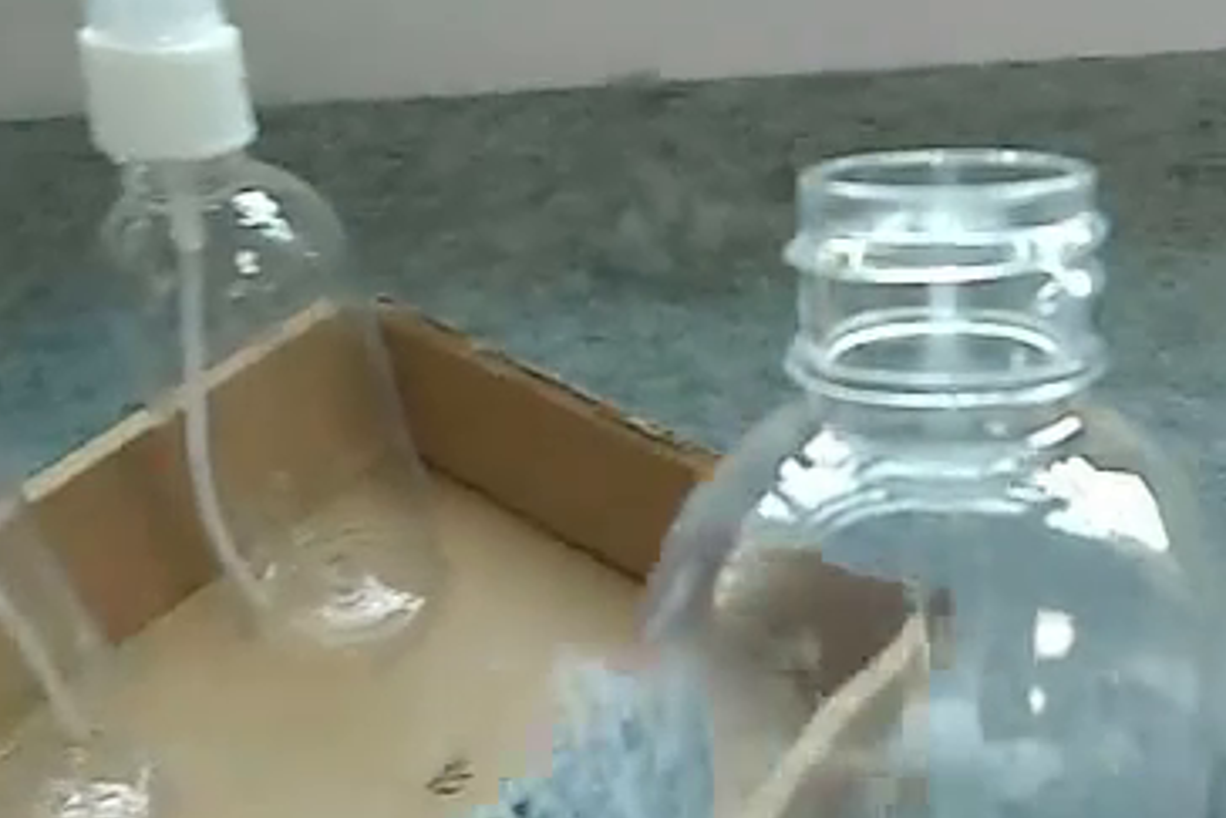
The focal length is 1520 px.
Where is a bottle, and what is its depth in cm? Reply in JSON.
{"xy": [234, 254], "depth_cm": 24.2}
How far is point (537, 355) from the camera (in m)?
0.364
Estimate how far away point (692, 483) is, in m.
0.275
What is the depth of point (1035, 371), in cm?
10.7
